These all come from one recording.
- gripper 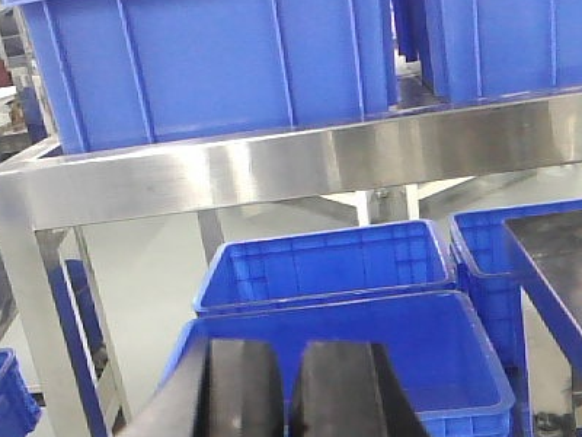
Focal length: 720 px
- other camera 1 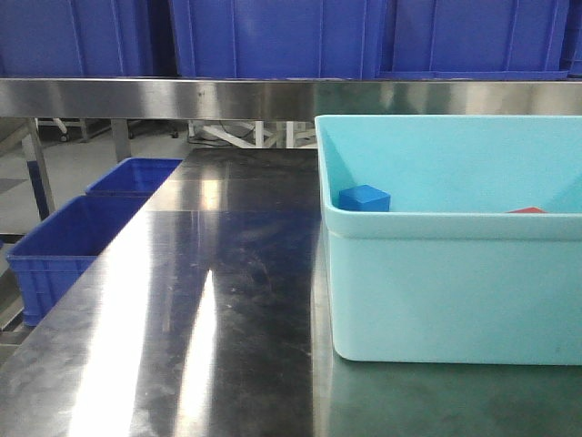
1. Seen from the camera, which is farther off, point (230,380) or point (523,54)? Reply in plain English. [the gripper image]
Ranking point (230,380) and point (523,54) by depth, the farther comes out as point (523,54).
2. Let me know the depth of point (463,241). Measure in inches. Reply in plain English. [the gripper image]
Measured from the camera, point (463,241) is 48.2 inches away.
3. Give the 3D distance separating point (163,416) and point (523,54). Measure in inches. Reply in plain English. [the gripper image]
Between point (163,416) and point (523,54), the distance is 24.9 inches.
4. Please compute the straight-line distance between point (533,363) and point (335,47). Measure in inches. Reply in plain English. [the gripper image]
The 3D distance between point (533,363) and point (335,47) comes to 13.1 inches.
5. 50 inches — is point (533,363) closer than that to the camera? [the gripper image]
Yes.
